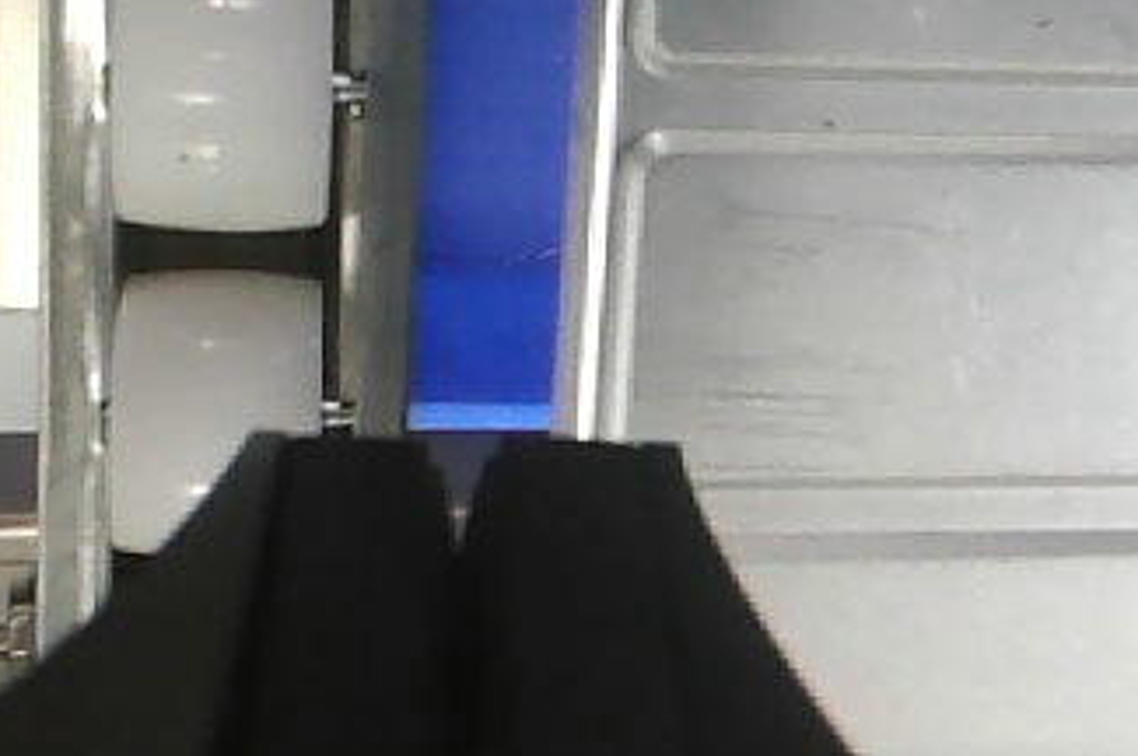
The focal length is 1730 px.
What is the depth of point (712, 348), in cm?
17.8
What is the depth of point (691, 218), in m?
0.174
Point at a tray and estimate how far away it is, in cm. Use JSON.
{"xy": [1101, 306], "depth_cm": 18.1}
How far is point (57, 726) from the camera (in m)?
0.079
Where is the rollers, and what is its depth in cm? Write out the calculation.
Position in the image: (218, 92)
Edges: (113, 85), (330, 85)
Span in the image = 330 - 113 = 217 px
Physical span ≈ 2.2 cm
Distance from the camera = focal length * physical span / span in the image = 1730 * 2.2 / 217 = 17.5 cm
